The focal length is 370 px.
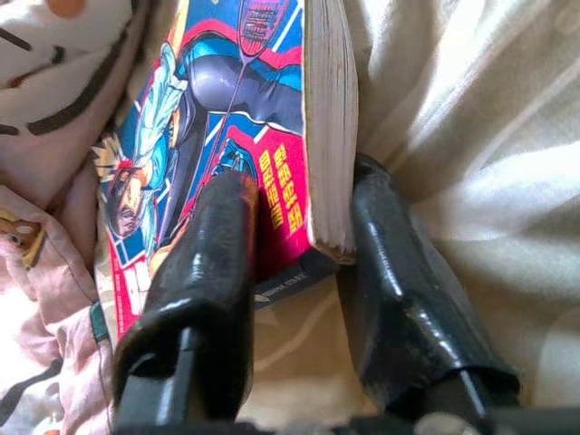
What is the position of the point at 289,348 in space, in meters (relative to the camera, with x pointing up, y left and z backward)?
(-0.041, 0.000, -0.111)

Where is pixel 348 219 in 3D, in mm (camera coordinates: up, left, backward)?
(-1, -12, -73)

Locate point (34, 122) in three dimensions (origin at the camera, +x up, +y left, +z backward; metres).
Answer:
(0.065, 0.180, -0.258)

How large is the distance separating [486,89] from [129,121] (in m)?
0.23

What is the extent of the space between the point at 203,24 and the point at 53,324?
9.70 inches

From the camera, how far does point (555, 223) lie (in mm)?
70

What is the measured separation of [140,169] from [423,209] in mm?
166

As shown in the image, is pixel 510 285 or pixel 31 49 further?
pixel 31 49

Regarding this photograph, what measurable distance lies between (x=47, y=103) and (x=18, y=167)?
0.06 m

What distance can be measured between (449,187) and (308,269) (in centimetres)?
3.7

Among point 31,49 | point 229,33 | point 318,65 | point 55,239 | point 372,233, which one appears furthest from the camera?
point 55,239

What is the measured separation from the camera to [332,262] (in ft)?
0.23

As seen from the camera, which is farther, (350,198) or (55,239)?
(55,239)

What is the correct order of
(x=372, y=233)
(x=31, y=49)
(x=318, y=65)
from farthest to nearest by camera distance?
(x=31, y=49) > (x=318, y=65) > (x=372, y=233)

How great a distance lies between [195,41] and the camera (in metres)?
0.16

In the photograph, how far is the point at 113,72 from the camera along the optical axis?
25.6 centimetres

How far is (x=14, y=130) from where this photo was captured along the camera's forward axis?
25.9 cm

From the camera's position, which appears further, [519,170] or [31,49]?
[31,49]

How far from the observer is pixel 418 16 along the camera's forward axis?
8.8 centimetres

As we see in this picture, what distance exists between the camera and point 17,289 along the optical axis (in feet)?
0.95

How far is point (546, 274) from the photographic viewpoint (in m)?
0.07

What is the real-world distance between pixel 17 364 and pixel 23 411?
1.46 inches

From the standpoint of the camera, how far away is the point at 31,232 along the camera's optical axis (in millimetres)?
287
